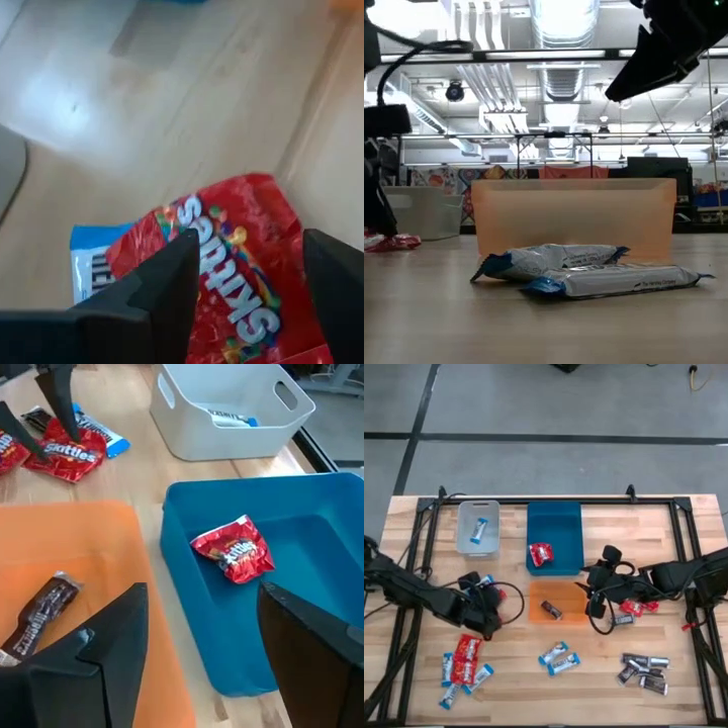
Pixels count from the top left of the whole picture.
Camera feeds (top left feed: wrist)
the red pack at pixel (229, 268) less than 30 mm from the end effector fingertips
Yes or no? Yes.
